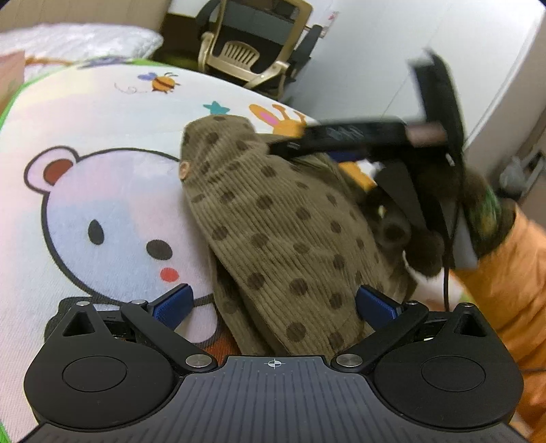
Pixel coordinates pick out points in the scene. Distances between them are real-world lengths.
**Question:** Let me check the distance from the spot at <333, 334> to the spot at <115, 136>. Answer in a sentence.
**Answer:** The actual distance between the spot at <333, 334> and the spot at <115, 136> is close to 25.9 cm.

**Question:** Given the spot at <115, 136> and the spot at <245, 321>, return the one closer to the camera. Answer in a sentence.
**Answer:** Looking at the spot at <115, 136> and the spot at <245, 321>, what sits nearer the lens is the spot at <245, 321>.

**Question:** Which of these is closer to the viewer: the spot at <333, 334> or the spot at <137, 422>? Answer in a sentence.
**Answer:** The nearer to the camera, of the spot at <333, 334> and the spot at <137, 422>, is the spot at <137, 422>.

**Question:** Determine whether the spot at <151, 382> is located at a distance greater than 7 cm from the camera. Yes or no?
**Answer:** No.

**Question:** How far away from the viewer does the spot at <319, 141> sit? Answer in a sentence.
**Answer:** The distance between the lens and the spot at <319, 141> is 16.1 cm.

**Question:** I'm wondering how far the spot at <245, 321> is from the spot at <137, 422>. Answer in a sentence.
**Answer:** Taking depth into account, the spot at <137, 422> and the spot at <245, 321> are 8.9 cm apart.

